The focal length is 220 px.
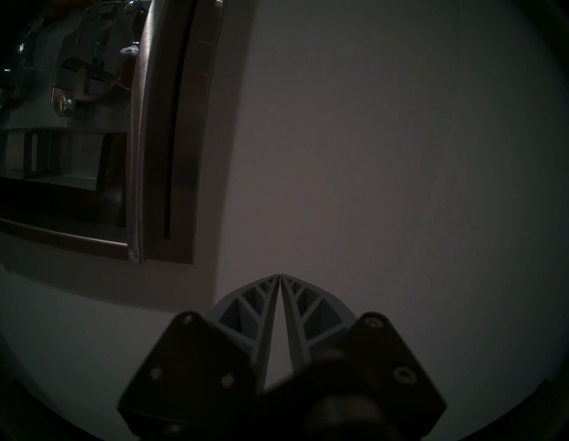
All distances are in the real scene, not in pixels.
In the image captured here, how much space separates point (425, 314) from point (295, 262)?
0.201 metres

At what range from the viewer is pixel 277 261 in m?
0.228

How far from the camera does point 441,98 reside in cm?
20.0

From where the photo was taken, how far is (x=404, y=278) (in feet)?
0.815

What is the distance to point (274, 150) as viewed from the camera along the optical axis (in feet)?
0.654

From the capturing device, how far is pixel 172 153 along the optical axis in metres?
0.182

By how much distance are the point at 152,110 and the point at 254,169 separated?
0.096 m

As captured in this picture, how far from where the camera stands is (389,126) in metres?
0.204

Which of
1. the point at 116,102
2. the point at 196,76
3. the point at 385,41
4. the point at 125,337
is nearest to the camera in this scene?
the point at 116,102

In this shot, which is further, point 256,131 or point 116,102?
point 256,131

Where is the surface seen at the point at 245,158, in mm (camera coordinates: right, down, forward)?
(-33, -56, 199)

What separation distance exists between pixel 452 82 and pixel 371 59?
104 millimetres

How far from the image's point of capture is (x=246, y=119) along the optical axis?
0.191 metres

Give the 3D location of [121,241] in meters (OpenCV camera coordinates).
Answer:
(-0.117, 0.016, 0.147)

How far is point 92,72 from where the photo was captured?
0.361 feet

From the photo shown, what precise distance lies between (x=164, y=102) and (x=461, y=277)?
38.2 centimetres

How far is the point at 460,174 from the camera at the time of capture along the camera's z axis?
22.3 centimetres

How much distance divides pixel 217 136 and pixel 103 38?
11.5cm

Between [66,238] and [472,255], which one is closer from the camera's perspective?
[66,238]

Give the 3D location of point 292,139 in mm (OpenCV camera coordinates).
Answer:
(11, -74, 199)

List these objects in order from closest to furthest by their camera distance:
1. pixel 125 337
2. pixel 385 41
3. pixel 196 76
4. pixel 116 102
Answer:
pixel 116 102 < pixel 196 76 < pixel 385 41 < pixel 125 337

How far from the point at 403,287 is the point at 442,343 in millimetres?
148

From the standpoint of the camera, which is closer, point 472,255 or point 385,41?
point 385,41
